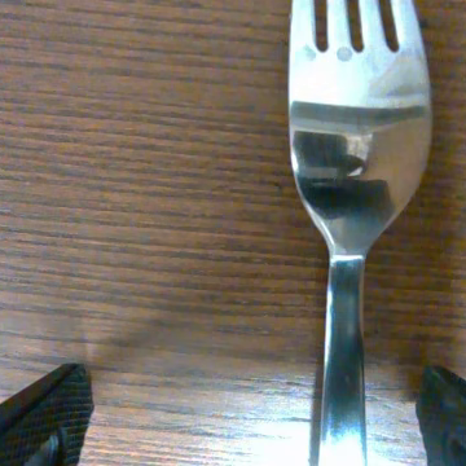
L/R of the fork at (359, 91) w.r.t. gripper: right
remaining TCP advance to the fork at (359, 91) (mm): 10
